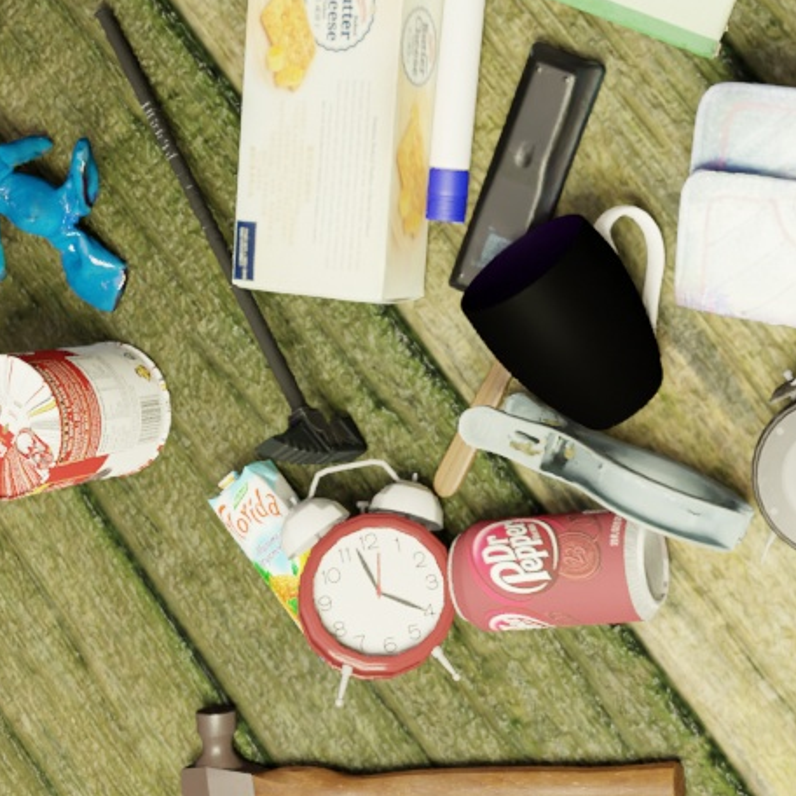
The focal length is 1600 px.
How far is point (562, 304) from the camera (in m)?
0.834
